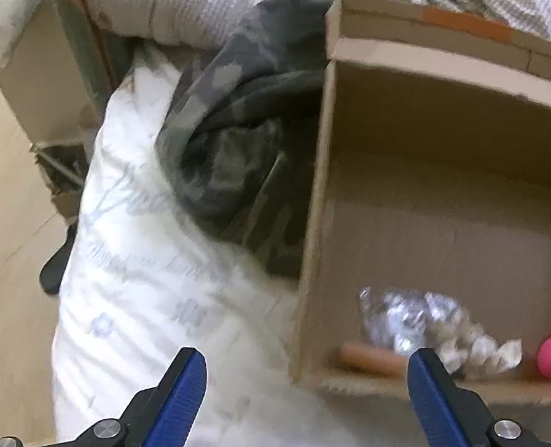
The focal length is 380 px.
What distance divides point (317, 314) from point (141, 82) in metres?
0.366

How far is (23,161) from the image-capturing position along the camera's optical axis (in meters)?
1.086

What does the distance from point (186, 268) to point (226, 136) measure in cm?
11.1

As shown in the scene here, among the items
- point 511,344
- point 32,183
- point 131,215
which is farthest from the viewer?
point 32,183

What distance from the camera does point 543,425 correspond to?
0.197m

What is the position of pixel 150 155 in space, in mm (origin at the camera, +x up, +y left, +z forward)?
(69, 126, 365)

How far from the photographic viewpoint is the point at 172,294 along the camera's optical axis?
0.277 meters

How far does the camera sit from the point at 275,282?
0.283m

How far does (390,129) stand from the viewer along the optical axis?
26.6 cm

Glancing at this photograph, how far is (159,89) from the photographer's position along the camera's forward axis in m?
0.429

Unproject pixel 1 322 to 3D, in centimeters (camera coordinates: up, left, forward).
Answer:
(-23.5, 71.5, 76.5)

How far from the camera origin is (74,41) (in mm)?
425

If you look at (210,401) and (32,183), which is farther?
(32,183)

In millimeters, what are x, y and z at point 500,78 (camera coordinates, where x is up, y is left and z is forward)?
(114, -167, 235)

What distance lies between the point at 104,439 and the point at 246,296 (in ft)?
0.679

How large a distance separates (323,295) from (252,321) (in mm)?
54

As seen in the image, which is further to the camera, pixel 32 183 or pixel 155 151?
pixel 32 183

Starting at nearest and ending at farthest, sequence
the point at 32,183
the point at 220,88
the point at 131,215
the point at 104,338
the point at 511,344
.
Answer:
the point at 511,344
the point at 104,338
the point at 220,88
the point at 131,215
the point at 32,183

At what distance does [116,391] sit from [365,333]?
186mm

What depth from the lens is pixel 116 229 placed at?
1.049ft

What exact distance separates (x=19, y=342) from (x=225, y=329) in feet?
2.586

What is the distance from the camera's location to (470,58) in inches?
12.76

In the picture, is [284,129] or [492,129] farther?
[284,129]
